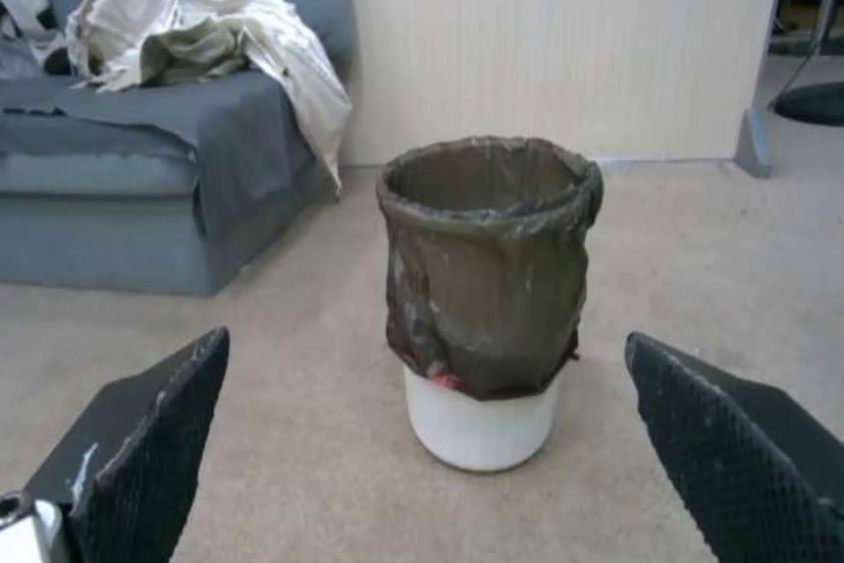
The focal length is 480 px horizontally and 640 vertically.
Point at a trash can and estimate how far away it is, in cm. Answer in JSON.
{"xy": [489, 214], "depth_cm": 42.9}
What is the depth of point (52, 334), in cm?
88.1
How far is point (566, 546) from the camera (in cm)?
46.8
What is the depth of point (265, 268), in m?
1.029
